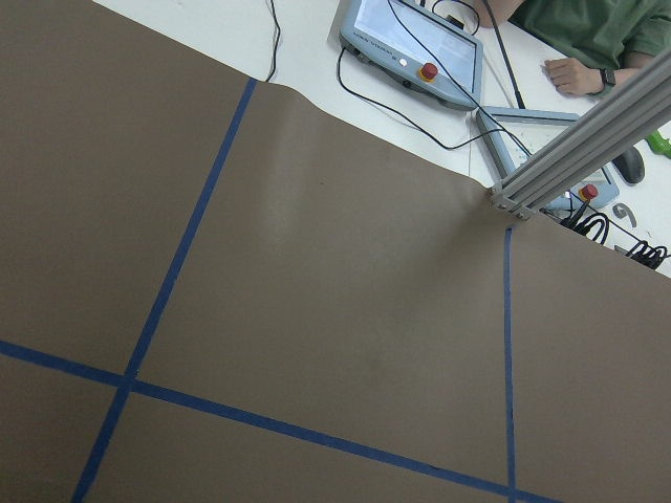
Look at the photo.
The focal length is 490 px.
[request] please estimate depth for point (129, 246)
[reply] around 0.46 m
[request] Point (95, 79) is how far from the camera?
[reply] around 0.52 m
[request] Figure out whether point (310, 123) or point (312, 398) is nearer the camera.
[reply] point (312, 398)
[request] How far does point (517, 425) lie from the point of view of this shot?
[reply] around 0.55 m
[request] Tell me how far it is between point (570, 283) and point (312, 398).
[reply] around 0.44 m
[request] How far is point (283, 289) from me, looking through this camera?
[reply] around 0.50 m
